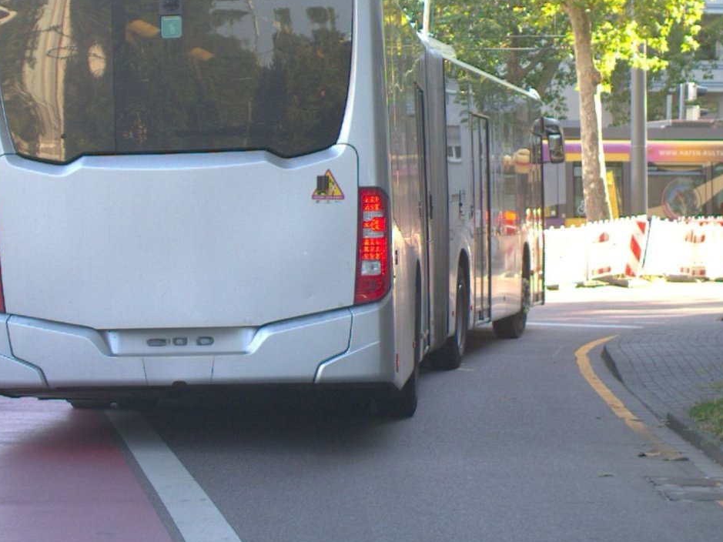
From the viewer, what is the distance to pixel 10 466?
1483 cm

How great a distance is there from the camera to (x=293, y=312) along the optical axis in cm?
1499

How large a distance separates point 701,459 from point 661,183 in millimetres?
42054

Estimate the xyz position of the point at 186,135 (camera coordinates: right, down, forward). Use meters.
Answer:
(-1.00, -0.77, 15.02)

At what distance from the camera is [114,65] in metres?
15.0

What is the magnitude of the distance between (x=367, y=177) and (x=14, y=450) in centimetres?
279

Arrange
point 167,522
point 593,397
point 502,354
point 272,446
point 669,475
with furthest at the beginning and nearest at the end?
point 502,354 > point 593,397 > point 272,446 > point 669,475 > point 167,522

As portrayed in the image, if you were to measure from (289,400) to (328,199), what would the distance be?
2866mm

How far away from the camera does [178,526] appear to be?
12.2 m

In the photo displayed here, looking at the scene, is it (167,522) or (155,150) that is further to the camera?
(155,150)

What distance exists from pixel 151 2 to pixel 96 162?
0.96 meters

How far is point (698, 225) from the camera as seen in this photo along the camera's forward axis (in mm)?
49113

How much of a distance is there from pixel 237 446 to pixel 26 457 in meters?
1.51

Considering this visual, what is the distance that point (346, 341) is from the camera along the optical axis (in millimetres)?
15011

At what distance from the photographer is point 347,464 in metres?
15.3

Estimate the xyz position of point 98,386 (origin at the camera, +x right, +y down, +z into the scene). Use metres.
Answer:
(-1.50, 0.66, 15.09)

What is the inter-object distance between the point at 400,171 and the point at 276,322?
1109 millimetres

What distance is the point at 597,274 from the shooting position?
46146 mm

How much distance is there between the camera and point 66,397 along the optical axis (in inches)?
600

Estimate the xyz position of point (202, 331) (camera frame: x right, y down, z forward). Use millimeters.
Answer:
(-903, 344, 15030)

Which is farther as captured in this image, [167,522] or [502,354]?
[502,354]

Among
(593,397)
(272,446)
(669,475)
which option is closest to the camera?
(669,475)

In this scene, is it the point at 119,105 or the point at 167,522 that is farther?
the point at 119,105
